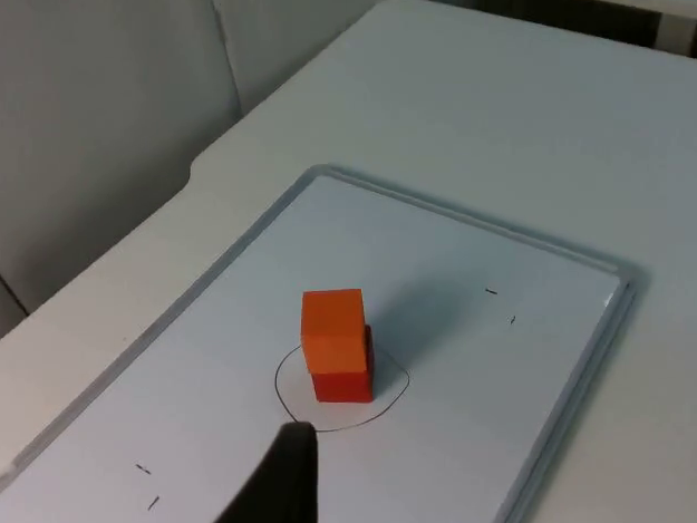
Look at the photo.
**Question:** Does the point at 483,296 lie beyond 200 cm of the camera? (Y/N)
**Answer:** N

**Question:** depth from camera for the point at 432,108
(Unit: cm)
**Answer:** approx. 90.7 cm

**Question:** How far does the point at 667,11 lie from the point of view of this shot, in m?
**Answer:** approx. 1.035 m

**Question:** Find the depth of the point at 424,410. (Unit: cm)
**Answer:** approx. 58.8 cm

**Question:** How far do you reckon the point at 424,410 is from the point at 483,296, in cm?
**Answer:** approx. 14.3 cm

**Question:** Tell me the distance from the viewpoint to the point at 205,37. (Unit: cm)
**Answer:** approx. 87.2 cm

